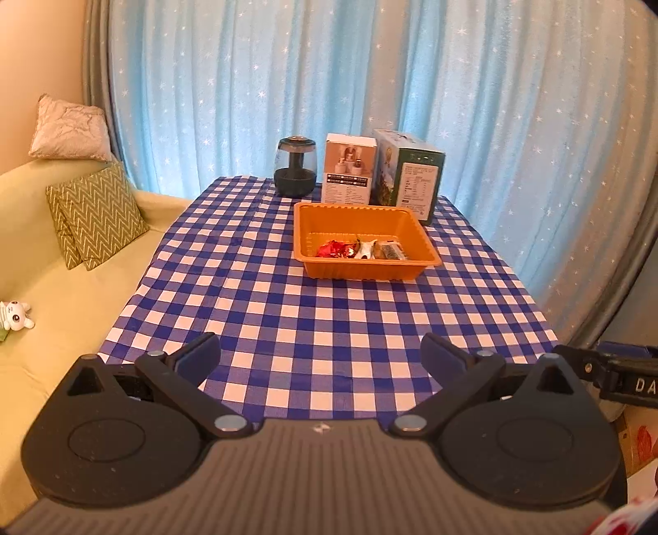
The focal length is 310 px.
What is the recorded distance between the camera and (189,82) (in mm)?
1060

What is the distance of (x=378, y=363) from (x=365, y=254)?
0.250 m

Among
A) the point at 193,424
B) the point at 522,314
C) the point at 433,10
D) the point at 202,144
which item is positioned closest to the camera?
the point at 193,424

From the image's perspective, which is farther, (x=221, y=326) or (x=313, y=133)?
(x=313, y=133)

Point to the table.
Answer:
(329,329)

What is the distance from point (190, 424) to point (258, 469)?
0.065 ft

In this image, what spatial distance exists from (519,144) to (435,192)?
1.586 feet

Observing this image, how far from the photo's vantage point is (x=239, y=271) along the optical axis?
1.901 feet

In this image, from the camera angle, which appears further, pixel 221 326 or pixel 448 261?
pixel 448 261

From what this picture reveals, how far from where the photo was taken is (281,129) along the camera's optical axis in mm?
1075

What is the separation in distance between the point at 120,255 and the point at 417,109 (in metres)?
1.327

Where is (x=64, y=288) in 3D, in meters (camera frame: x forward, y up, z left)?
(0.908, -0.111, 1.026)

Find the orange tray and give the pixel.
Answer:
[304,231]

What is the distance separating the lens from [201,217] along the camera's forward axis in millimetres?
738

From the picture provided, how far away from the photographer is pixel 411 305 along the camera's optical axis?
0.539m

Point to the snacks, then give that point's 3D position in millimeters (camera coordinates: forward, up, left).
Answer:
[362,249], at (631, 23, -86)

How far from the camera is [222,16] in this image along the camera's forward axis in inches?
33.84

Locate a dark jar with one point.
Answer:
(296, 167)

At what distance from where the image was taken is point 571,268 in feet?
3.457

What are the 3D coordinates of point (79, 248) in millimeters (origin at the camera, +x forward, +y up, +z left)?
(1004, 52, 1018)

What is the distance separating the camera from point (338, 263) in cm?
54.5
